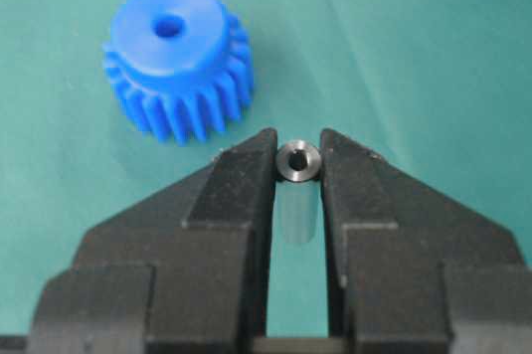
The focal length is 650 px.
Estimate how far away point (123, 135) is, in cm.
29.6
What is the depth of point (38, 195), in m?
0.281
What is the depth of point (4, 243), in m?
0.270
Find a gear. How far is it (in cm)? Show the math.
Position in the image: (178, 61)
Edges: (115, 94), (244, 30)
Span in pixels = √((244 - 115)² + (94 - 30)²) = 144 px
Actual span ≈ 6.3 cm
Depth = focal length × actual span / span in pixels = 650 × 6.3 / 144 = 28.4 cm
